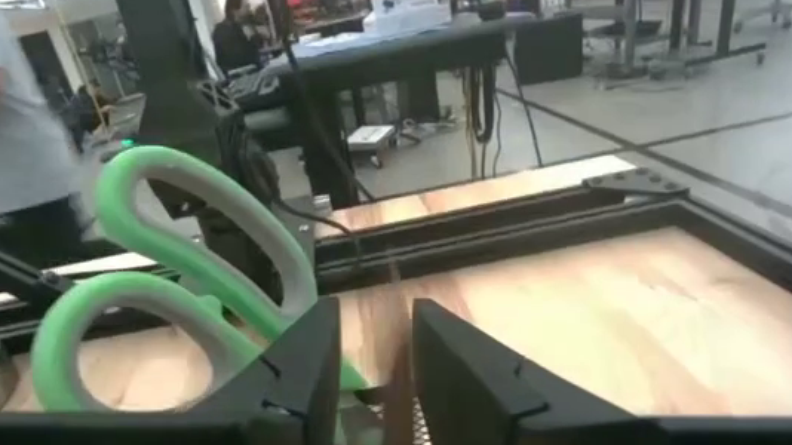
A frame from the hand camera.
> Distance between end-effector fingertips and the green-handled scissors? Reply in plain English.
Around 5.7 centimeters, I'd say.
